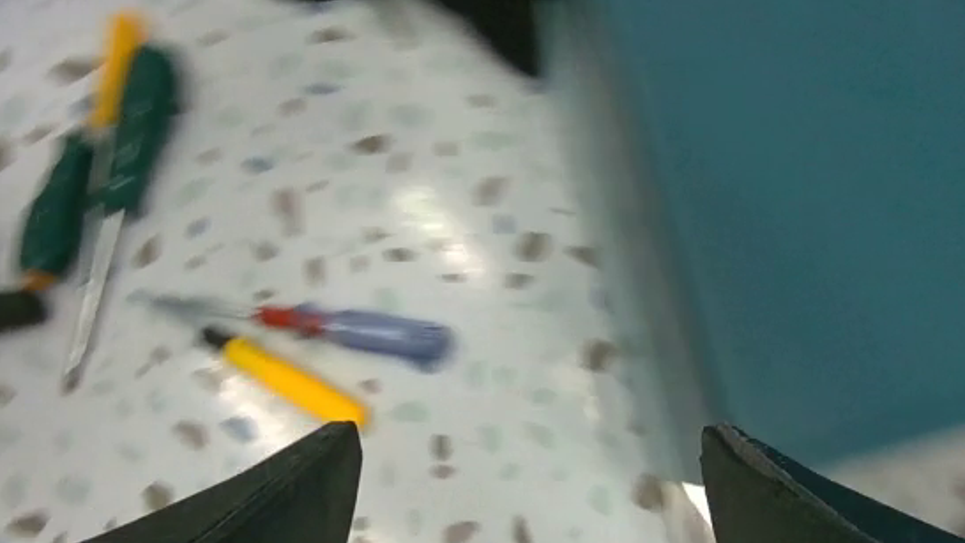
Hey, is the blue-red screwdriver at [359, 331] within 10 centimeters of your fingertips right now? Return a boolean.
False

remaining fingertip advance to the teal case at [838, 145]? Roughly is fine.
0.12 meters

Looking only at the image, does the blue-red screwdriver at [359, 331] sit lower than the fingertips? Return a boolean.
False

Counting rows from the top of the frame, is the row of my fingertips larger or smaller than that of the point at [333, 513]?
Smaller

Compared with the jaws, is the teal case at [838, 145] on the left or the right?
Right

